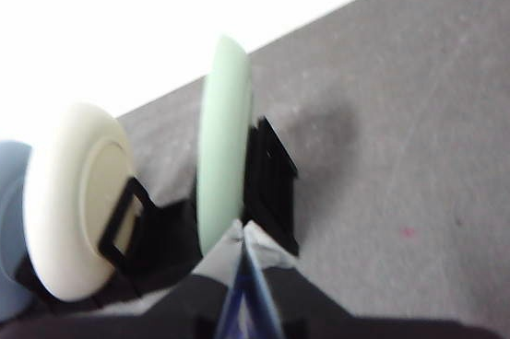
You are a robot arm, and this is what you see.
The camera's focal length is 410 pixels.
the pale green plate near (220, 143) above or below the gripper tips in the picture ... Above
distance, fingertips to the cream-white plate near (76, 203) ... 27 cm
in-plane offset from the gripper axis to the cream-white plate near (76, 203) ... 15 cm to the left; 10 cm down
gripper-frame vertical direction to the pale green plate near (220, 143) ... Down
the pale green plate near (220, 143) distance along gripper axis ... 15 cm
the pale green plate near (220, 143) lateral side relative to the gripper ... Left
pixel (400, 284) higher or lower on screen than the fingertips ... Lower
